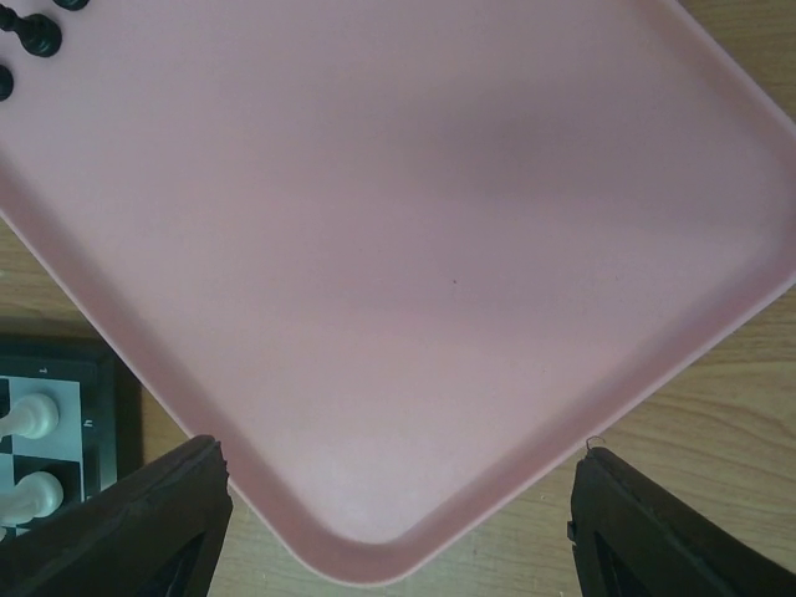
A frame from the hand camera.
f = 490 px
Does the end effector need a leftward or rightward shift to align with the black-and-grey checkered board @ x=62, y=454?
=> Going by the photo, left.
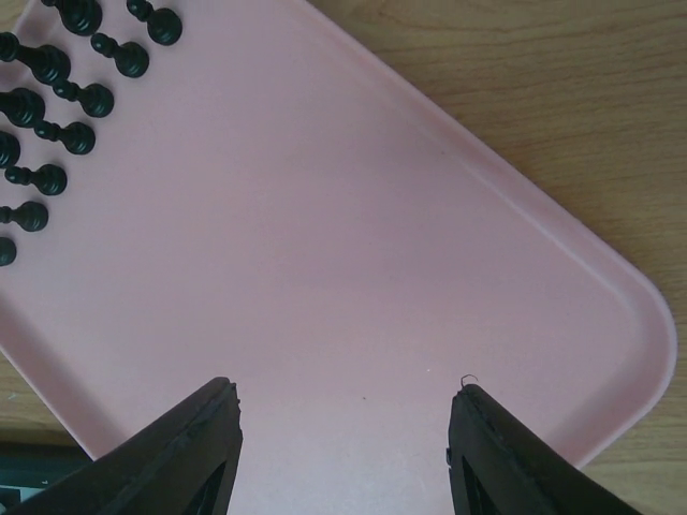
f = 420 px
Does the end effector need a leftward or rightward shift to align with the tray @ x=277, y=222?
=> Going by the photo, left.
